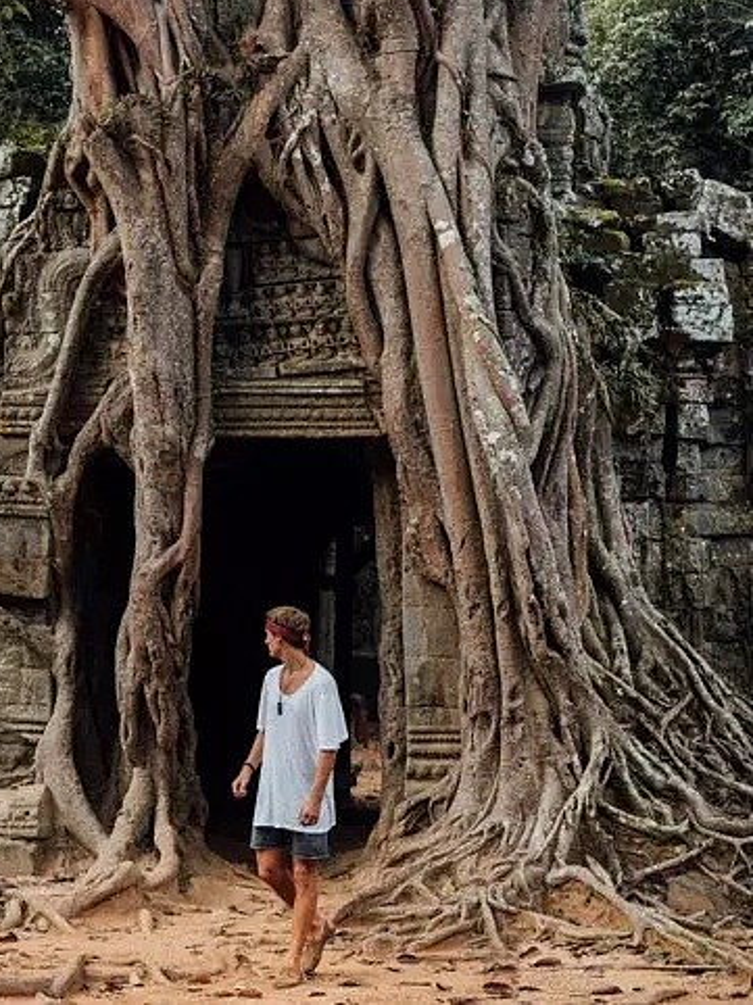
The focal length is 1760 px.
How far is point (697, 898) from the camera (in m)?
6.746
